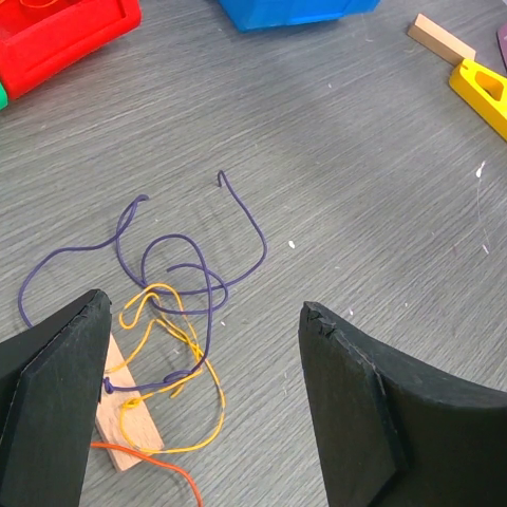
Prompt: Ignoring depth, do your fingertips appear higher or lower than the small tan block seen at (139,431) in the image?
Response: Higher.

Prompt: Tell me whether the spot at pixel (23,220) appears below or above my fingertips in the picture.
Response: Above.

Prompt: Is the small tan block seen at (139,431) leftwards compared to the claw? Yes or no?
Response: Yes.

